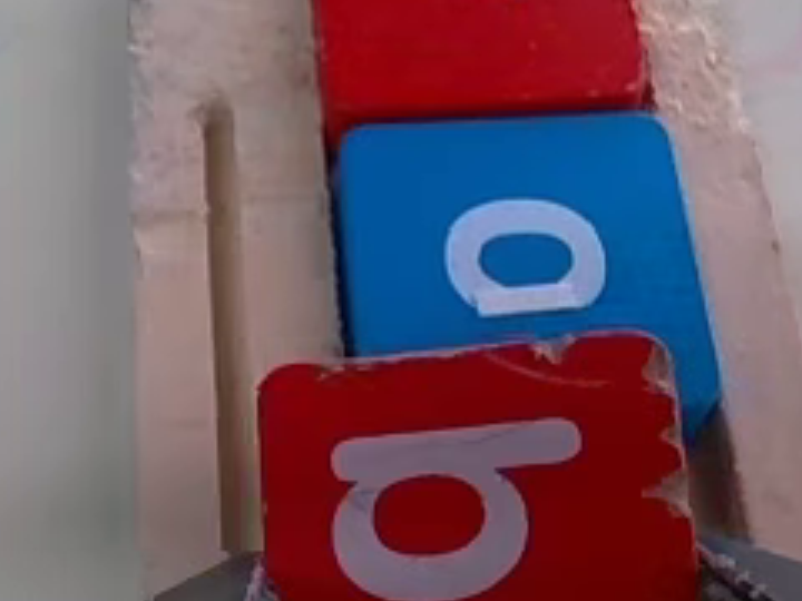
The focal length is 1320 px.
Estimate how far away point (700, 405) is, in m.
0.116
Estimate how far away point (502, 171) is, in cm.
12.4
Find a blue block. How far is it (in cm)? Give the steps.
Position in the image: (476, 222)
Edges: (344, 291), (695, 274)
Size in the image = √((695 - 344)² + (291 - 274)²) = 351 px
Actual size ≈ 3.2 cm
Distance = focal length · actual size / size in the image = 1320 · 3.2 / 351 = 12.0 cm
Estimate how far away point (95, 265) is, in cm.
12.9
